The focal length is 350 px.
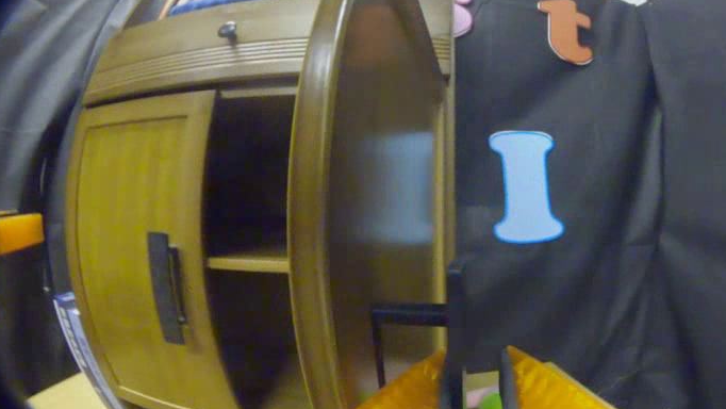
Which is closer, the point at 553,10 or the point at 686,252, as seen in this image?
the point at 686,252

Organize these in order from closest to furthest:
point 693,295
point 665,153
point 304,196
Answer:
point 304,196
point 693,295
point 665,153

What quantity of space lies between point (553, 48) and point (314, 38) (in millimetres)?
925

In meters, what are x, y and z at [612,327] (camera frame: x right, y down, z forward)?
(0.658, 0.399, 0.689)

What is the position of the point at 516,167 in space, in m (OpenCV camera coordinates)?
(0.352, -0.099, 0.722)

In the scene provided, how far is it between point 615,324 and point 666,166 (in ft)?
1.79

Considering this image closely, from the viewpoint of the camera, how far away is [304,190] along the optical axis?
139mm

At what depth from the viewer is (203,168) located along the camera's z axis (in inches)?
14.44

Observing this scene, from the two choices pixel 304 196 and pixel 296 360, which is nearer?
pixel 304 196

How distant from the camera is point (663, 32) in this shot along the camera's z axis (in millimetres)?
654

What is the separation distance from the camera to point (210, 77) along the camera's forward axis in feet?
1.20

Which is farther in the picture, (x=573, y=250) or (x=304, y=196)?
(x=573, y=250)

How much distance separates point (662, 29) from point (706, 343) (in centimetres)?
115.4

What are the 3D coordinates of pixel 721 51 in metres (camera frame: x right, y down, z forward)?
(0.912, -0.512, 0.435)

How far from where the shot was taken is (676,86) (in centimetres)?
62.3

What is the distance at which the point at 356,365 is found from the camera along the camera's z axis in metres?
0.14

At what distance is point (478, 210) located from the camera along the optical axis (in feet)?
2.38

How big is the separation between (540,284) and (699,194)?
520 millimetres

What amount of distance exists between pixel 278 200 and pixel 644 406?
4.149ft

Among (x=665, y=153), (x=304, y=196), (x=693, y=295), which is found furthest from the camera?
(x=665, y=153)

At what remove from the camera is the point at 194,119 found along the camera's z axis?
366 millimetres

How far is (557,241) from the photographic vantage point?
0.71m

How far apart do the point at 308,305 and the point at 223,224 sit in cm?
62.8
